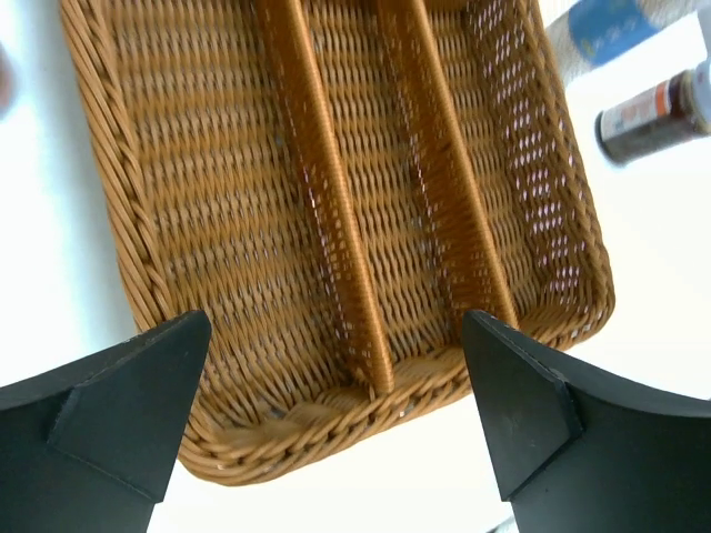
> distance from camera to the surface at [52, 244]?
about 21.4 centimeters
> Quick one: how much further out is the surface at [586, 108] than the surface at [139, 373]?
about 30.9 centimeters
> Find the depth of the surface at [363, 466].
about 26.6 centimeters
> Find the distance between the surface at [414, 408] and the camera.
about 21.9 centimeters
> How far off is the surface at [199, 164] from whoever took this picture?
about 24.2 centimeters
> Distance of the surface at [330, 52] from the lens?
about 28.7 centimeters
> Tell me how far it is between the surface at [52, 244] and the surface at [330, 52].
about 20.4 centimeters
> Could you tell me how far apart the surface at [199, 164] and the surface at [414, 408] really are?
about 17.6 centimeters
